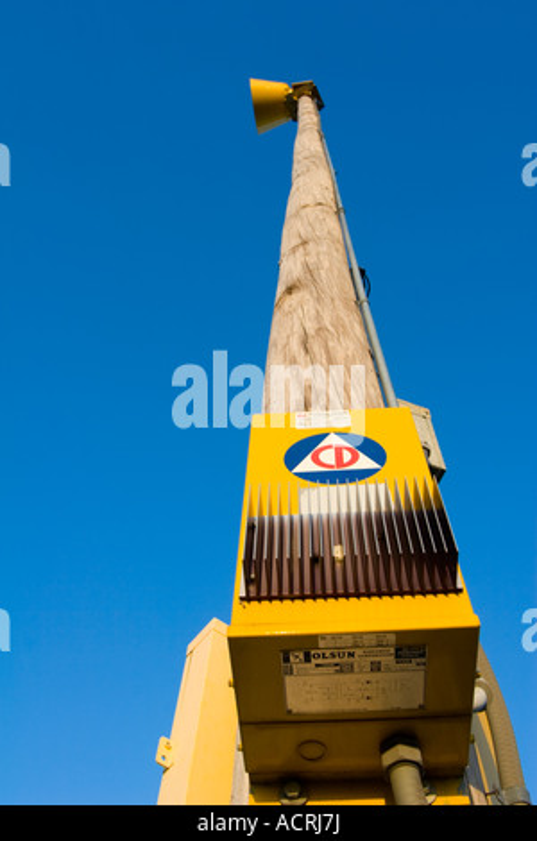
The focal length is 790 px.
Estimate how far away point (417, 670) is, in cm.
230.7
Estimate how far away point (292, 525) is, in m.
2.575
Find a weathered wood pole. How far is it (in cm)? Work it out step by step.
Pixel: (314, 296)
Endpoints: (306, 95), (321, 407)
Size in pixels = sqrt((321 - 306)**2 + (407 - 95)**2) = 312 px
Actual size ~ 153.8 cm
Depth = focal length * actual size / size in pixels = 790 * 153.8 / 312 = 389.4 cm
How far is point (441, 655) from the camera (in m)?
2.293
